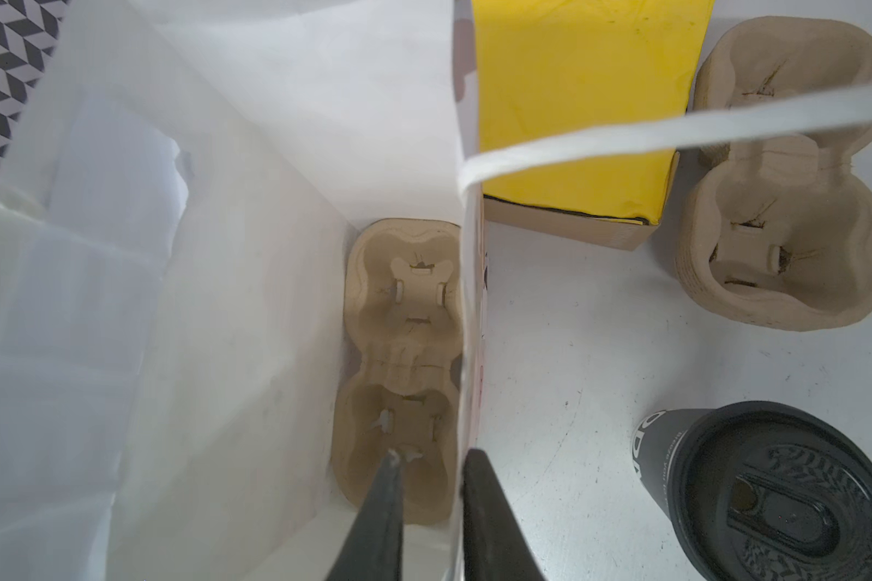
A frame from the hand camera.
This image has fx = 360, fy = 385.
Which should a helper touch first if told to work through the objects from right to left in this photo, the carrier at 400,351 or the coffee cup at 660,459? -> the coffee cup
Suppose a detector swapped the horizontal pixel positions of the coffee cup at 660,459 and the carrier at 400,351, with x growing rightward. Would the x-value it gives the coffee cup at 660,459 be too large or too small? -> too small
